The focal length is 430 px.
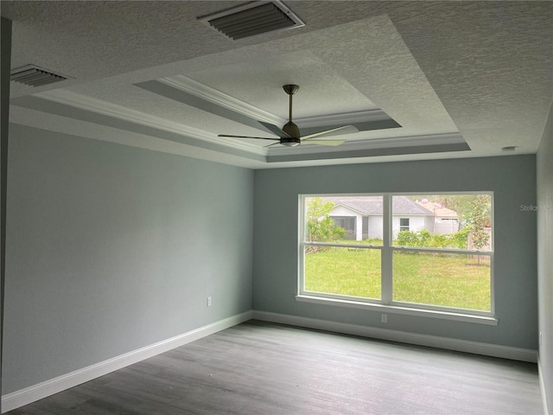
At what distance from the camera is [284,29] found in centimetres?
159

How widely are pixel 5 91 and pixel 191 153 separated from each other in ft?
10.6

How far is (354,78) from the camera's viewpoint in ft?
8.20

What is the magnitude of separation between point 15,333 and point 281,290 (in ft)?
11.4

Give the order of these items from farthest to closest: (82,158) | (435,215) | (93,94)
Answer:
(435,215), (82,158), (93,94)

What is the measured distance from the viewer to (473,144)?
395 centimetres

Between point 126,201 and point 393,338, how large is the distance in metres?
3.52

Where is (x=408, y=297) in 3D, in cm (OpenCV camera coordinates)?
(164, 112, 529)

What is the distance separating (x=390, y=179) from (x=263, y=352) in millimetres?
2595

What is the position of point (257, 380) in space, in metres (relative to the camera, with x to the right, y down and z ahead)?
(-0.18, 1.60, 3.93)

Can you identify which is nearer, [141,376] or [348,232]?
[141,376]

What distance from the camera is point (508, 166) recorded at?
4.66 m

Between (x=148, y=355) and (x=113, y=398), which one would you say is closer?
(x=113, y=398)

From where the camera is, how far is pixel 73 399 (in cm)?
352

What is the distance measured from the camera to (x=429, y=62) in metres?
1.83

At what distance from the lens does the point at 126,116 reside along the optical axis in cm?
356

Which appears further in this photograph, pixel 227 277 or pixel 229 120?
pixel 227 277

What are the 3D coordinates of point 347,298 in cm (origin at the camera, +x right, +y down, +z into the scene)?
(95, 122, 568)

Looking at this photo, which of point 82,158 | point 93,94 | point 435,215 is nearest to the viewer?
point 93,94

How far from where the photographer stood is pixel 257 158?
5434 millimetres

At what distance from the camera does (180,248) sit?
500cm

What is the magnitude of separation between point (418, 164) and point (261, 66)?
2.83 metres

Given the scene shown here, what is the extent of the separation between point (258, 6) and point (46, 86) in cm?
157
